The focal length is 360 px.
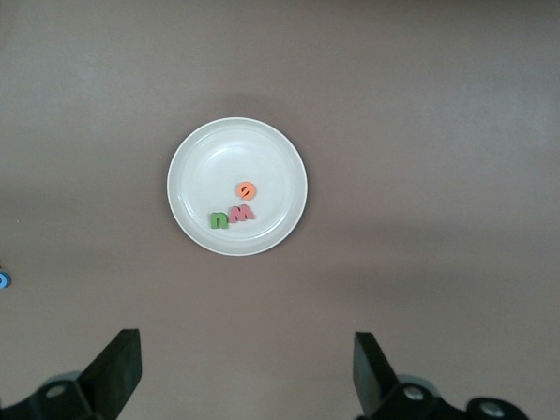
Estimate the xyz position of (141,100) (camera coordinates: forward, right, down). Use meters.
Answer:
(0.511, -0.198, -0.156)

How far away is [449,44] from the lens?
51.3 centimetres

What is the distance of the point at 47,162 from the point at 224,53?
11.95 inches

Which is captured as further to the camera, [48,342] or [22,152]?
[48,342]

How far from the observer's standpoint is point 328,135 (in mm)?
530

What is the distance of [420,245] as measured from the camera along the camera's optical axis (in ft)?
1.851

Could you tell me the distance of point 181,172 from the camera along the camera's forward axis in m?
0.516

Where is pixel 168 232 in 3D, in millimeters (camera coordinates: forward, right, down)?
(547, -169, 33)

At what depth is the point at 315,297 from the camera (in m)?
0.574

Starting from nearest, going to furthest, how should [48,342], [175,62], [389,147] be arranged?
1. [175,62]
2. [389,147]
3. [48,342]

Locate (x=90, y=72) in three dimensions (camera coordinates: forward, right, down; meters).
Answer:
(0.502, -0.267, -0.194)

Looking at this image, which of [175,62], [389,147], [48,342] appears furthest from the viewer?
[48,342]

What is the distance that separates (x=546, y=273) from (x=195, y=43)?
641mm

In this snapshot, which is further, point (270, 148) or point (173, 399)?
point (173, 399)

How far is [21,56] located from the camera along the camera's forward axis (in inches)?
19.49

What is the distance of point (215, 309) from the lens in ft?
1.878

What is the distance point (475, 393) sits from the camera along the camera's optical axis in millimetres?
612

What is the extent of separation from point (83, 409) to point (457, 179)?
56.1 cm

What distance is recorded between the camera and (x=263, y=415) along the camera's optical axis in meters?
0.609

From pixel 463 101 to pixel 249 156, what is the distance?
32.2cm

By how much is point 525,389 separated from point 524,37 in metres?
0.560

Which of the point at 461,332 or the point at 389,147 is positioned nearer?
the point at 389,147

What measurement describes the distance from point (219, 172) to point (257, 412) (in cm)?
40.5
